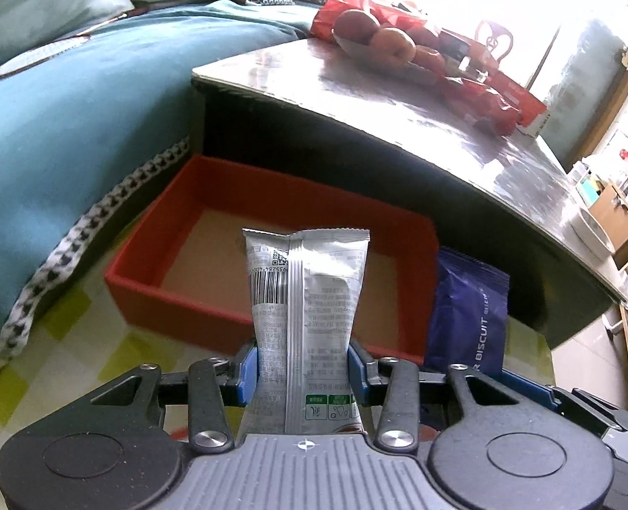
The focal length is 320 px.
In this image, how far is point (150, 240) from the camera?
0.864 ft

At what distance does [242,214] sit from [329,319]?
0.267 metres

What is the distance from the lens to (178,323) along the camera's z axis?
0.230 meters

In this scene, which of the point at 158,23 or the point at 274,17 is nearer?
the point at 158,23

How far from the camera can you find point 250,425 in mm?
115

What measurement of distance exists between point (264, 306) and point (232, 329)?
0.104m

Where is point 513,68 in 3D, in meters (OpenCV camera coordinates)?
(2.104, -2.000, 2.404)

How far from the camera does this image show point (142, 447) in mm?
49

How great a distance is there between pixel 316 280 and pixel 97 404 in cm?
9.6

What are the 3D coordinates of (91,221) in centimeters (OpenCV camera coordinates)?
(-19.9, -3.4, 23.2)

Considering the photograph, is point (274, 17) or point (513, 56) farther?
point (513, 56)

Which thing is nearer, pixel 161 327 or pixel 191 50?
pixel 161 327

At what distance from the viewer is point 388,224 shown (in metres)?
0.355

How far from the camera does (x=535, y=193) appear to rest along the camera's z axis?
1.119 feet

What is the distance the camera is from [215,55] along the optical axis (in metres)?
0.361

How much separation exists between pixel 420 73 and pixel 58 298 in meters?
0.602

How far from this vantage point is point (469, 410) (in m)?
0.066

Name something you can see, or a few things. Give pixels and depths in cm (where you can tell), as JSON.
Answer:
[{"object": "teal sofa", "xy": [52, 136], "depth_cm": 18.4}, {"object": "silver snack packet", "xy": [306, 308], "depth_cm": 13.0}, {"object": "grey desk", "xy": [348, 97], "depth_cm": 34.3}, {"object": "open red box", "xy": [136, 279]}]
